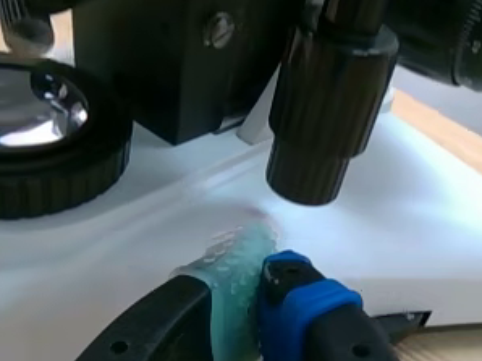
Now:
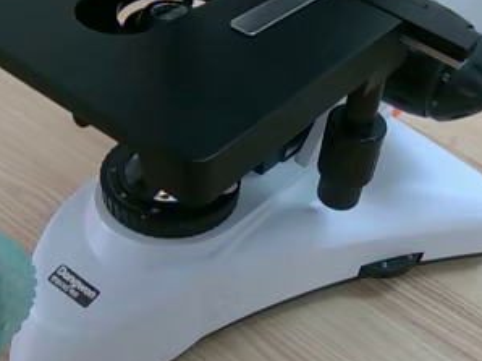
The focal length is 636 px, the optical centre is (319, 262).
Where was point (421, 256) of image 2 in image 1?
[427, 318]
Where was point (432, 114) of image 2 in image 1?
[468, 73]
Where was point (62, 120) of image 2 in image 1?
out of view
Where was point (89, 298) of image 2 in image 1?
out of view
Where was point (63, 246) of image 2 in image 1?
out of view
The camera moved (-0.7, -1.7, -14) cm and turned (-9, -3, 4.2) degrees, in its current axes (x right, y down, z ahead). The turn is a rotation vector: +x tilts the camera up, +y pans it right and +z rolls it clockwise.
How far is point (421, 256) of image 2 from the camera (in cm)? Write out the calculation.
Match in image 1: (427, 318)
Lens distortion: small
With the camera's turn undone = (427, 318) rotated by (9, 3, -4.2) degrees = (462, 209)
Shift in y = 209 - 256 = -47 px
Pixels from centre = 209 - 262 = -53 px
Depth = (focal length × move down - pixels from centre × move ahead) / shift = (636 × (-1.7) - (-53) × (-14)) / (-47) = (-1081.2 - 742) / (-47) = -1823.2 / (-47) = 38.8 cm
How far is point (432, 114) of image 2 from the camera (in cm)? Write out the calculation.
Match in image 1: (468, 73)
Lens distortion: small
With the camera's turn undone = (468, 73) rotated by (9, 3, -4.2) degrees = (495, -58)
Shift in y = -58 - 114 = -172 px
Pixels from centre = -58 - 262 = -320 px
Depth = (focal length × move down - pixels from centre × move ahead) / shift = (636 × (-1.7) - (-320) × (-14)) / (-172) = (-1081.2 - 4480) / (-172) = -5561.2 / (-172) = 32.3 cm
